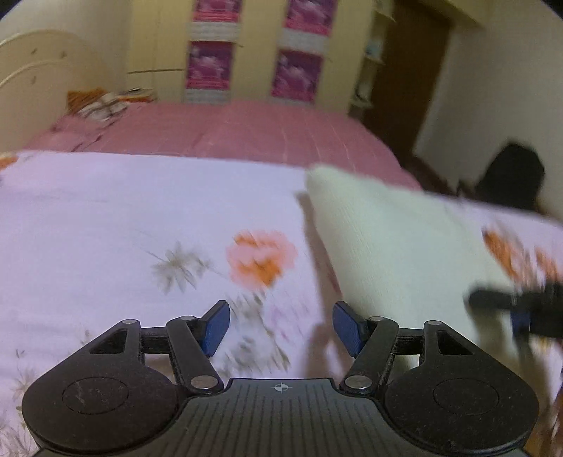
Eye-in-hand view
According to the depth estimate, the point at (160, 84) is 1743 millimetres from the camera.
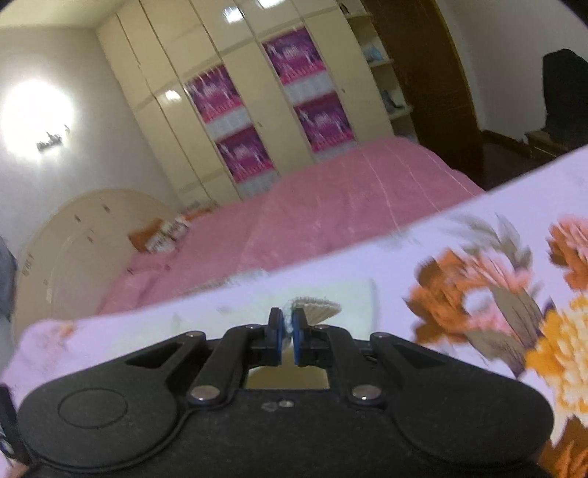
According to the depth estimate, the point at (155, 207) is 2016 millimetres from the camera.
